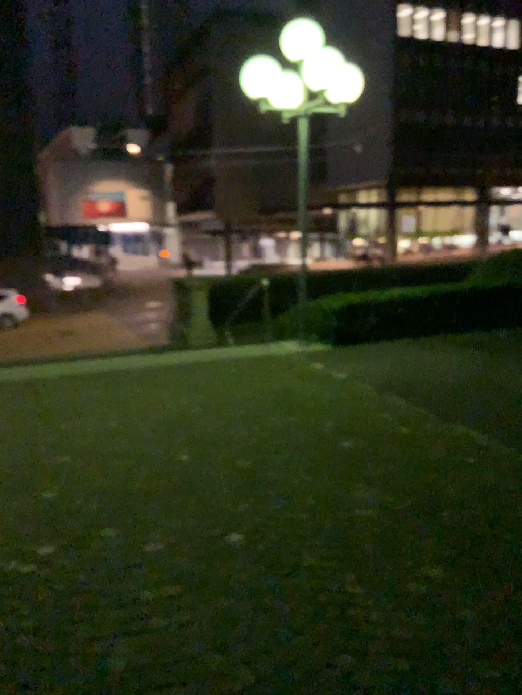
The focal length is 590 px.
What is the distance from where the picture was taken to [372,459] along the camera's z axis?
4.06 metres

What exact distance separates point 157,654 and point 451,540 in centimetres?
155

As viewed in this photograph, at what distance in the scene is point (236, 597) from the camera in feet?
8.36

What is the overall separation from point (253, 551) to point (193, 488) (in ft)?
2.81

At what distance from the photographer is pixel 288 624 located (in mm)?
2357

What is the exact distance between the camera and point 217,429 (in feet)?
15.9

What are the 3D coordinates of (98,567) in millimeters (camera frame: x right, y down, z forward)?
(-771, 1085, 2811)

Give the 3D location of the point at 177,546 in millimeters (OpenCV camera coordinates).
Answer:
(-422, 1046, 2996)

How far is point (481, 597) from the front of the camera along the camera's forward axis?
8.19 feet

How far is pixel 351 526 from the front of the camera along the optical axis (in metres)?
3.12

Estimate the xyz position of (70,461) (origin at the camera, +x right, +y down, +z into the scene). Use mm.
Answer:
(-1337, 861, 4172)

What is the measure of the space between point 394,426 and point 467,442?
602 mm

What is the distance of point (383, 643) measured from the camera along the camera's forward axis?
2240 mm

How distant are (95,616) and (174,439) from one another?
2.19 meters

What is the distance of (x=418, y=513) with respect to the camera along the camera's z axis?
3256 mm

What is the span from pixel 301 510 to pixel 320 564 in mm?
563

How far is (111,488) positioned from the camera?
3703 mm
